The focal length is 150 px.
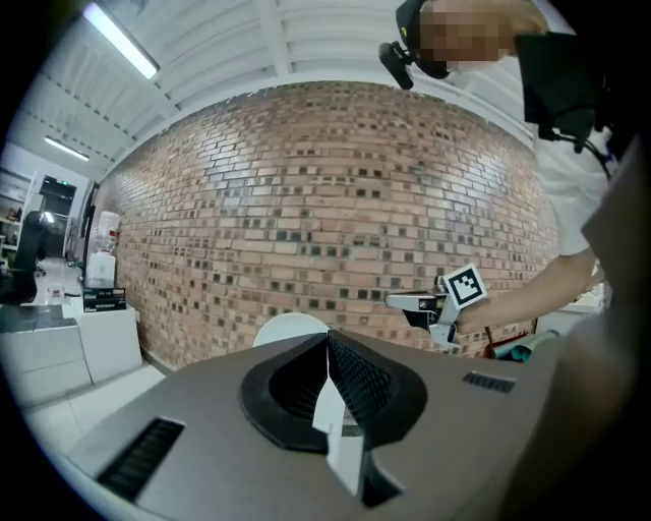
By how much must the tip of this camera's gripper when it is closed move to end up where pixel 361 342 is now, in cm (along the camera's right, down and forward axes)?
(1.3, 0.0, -2.4)

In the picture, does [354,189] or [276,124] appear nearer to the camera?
[354,189]

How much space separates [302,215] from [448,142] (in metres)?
1.100

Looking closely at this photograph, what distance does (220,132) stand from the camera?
33.69 inches

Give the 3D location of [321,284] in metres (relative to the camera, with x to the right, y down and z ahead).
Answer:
(-0.024, 0.129, 0.700)

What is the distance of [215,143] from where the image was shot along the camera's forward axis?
84.4cm

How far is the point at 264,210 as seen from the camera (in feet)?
2.473

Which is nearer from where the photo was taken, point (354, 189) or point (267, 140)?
point (354, 189)

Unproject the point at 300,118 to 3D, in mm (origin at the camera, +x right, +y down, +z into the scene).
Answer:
(-177, -918, 811)

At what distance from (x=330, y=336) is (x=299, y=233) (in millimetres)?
665

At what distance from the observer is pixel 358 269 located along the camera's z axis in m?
0.696

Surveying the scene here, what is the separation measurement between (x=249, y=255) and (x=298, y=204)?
363mm

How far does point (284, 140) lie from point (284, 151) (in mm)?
89

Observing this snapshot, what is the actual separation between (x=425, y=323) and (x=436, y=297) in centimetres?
6.7

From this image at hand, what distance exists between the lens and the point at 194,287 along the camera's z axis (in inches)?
29.16

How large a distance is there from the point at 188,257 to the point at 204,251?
151 millimetres

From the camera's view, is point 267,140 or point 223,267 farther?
point 267,140

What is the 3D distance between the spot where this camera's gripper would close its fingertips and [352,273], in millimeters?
597

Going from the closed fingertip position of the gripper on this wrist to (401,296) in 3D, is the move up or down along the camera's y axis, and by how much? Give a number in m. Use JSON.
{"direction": "down", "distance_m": 0.029}

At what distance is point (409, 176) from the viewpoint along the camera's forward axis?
0.726 meters

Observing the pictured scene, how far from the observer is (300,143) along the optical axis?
30.92 inches

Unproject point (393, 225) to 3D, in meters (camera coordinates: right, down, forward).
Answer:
(0.321, -0.151, 0.706)

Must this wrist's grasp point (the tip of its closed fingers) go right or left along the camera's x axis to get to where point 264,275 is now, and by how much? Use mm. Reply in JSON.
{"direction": "left", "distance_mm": 313}

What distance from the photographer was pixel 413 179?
72.3cm

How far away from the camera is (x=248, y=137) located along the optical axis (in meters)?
0.822
